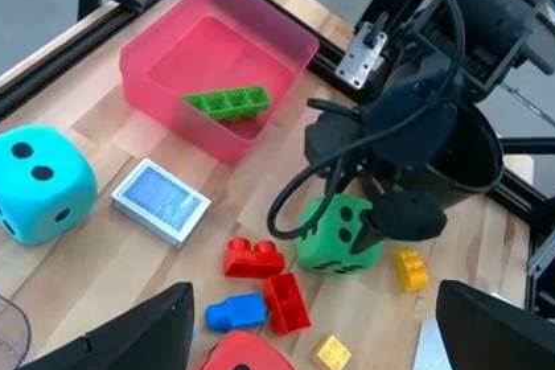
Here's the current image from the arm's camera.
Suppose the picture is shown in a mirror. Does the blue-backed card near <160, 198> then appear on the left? No
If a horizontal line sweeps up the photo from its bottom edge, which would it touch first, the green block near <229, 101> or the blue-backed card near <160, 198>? The blue-backed card
